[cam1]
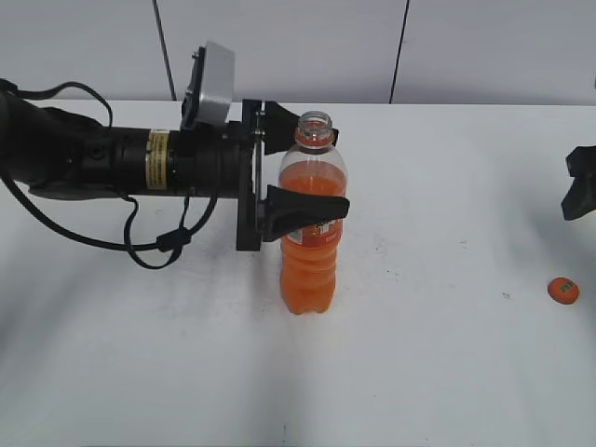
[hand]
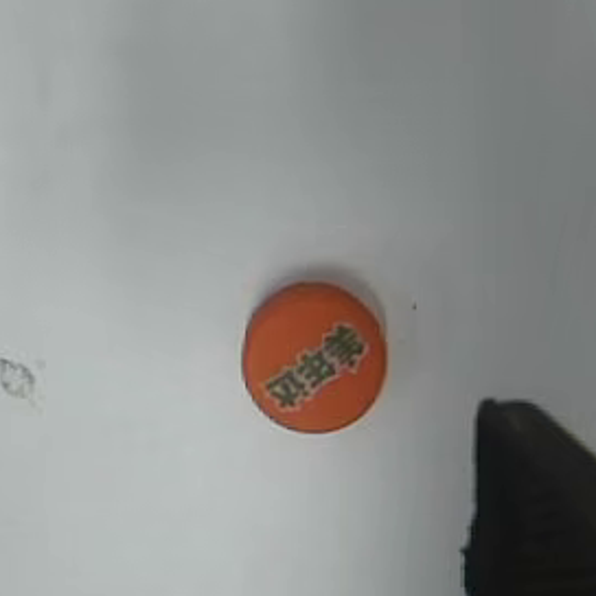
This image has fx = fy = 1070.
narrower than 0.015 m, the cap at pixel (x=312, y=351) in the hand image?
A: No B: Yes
A
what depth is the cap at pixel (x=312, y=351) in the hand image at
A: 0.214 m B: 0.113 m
A
